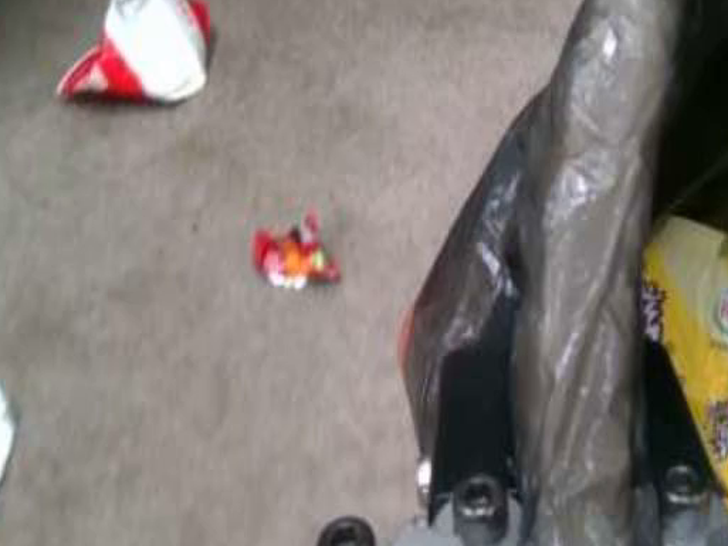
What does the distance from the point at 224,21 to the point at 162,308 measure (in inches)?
12.89

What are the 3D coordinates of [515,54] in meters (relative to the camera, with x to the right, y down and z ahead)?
(0.169, -0.180, 0.762)

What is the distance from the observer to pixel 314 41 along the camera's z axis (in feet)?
2.596

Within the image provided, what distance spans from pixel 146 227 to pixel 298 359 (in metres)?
0.176

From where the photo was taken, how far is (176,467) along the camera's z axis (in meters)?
0.508

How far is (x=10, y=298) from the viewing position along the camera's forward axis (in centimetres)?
59.3

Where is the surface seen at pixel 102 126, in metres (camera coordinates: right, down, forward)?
(-0.242, -0.103, 0.718)

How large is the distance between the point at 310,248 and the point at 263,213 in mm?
64

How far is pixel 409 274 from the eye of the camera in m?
0.597

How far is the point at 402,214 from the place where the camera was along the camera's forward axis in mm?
632

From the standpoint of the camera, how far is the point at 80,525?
48.7cm

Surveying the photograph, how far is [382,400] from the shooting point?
0.525m

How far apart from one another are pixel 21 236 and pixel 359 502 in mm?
344

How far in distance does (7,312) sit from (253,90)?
279 mm

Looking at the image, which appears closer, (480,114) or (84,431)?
(84,431)

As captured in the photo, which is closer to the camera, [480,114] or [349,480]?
[349,480]

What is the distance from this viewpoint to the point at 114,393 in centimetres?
54.3

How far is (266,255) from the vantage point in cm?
61.3

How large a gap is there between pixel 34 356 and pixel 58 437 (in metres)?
0.062

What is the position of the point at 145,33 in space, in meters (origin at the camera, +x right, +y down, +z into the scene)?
(-0.206, -0.173, 0.727)
